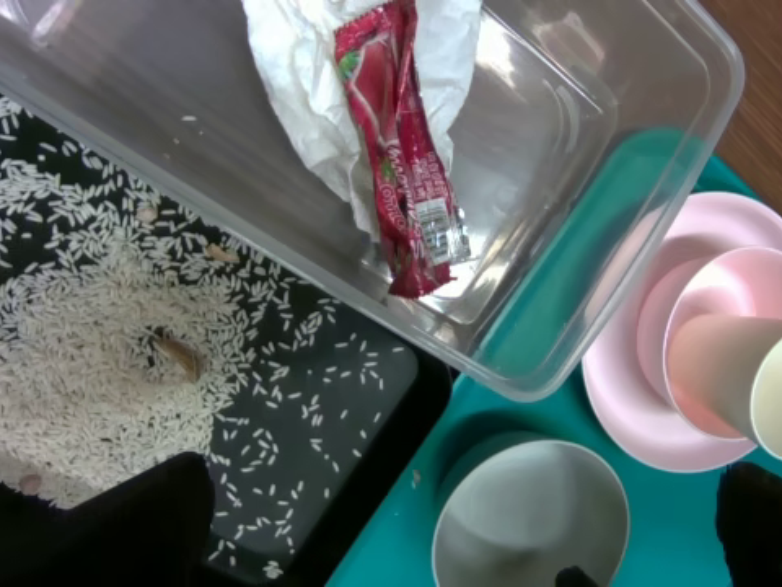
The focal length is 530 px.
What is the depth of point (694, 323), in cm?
33.8
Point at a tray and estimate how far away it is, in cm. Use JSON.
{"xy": [673, 556], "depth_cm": 38.8}
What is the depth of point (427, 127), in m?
0.26
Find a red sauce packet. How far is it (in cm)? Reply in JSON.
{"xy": [424, 242], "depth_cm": 26.7}
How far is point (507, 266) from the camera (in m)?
0.32
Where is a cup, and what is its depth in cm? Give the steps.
Pixel: (771, 372)
Edge pixels: (756, 440), (771, 319)
Size in pixels = sqrt((771 - 756)**2 + (440 - 319)**2) = 122 px
Actual size ~ 6.5 cm
Distance = focal length * actual size / size in pixels = 530 * 6.5 / 122 = 28.2 cm
